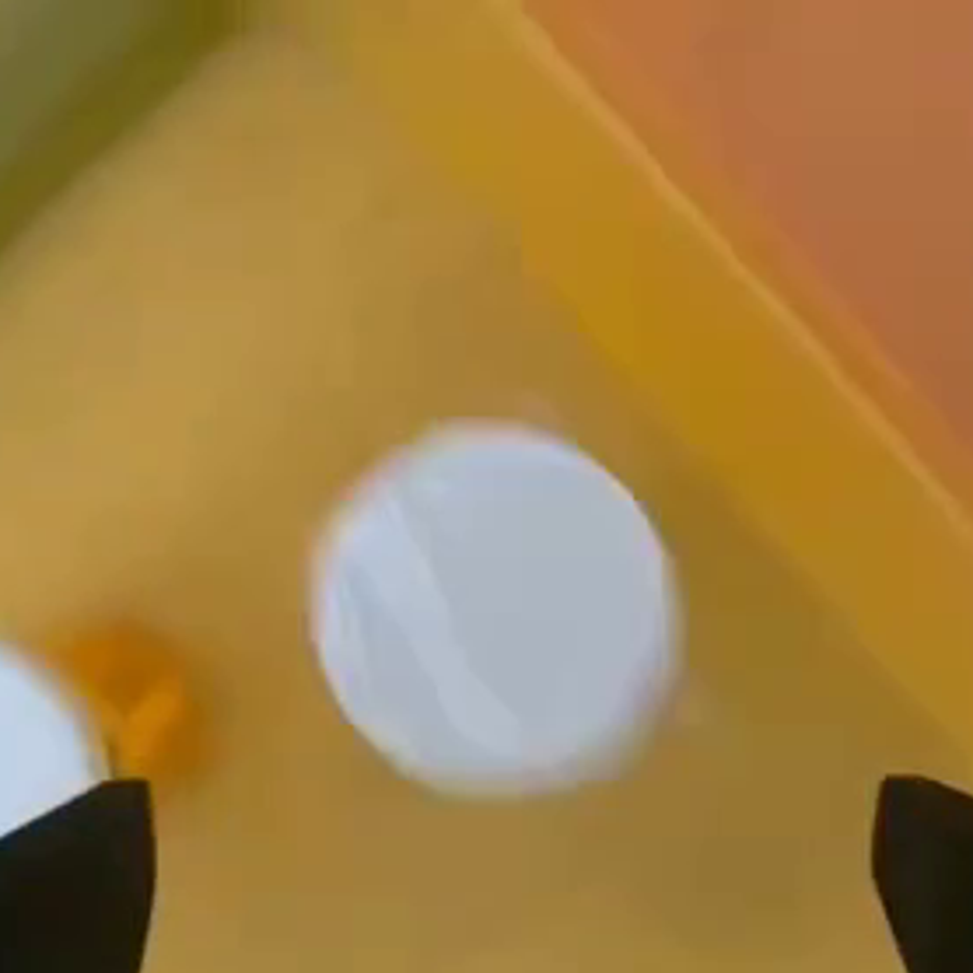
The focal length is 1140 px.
[INFO] camera-to-white cap at (491, 610) distance: 0.141 m
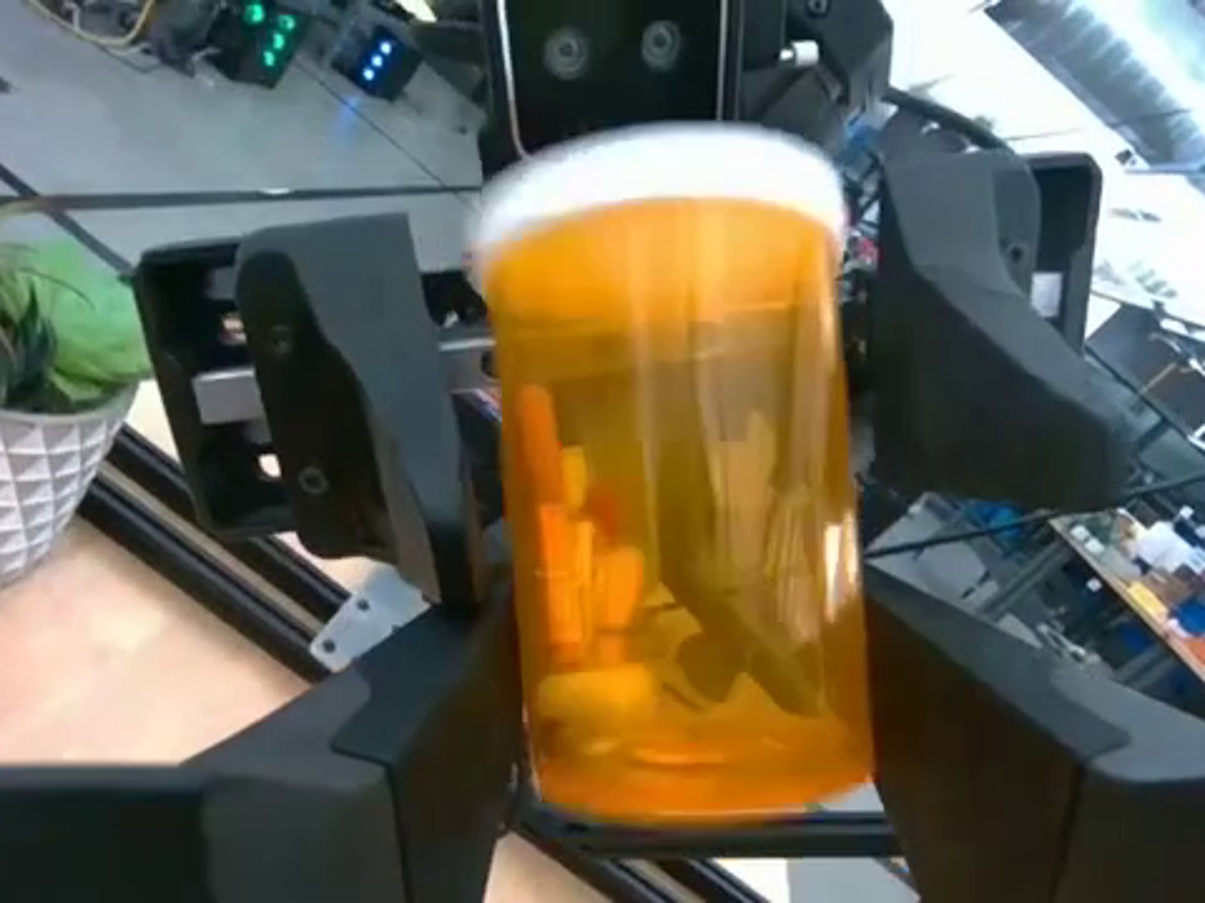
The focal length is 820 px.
[INFO] camera-to-bottle at (656, 242) distance: 0.086 m
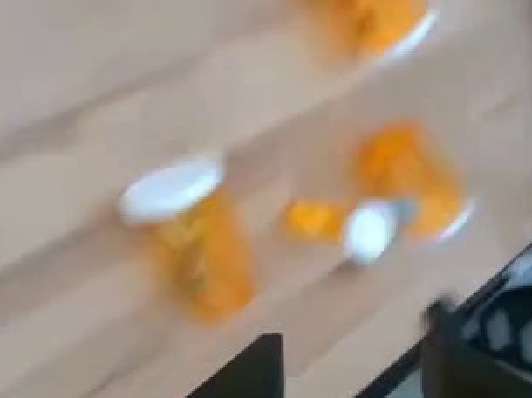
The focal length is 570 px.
[INFO] camera-to-pill bottle at (173, 203) distance: 0.237 m
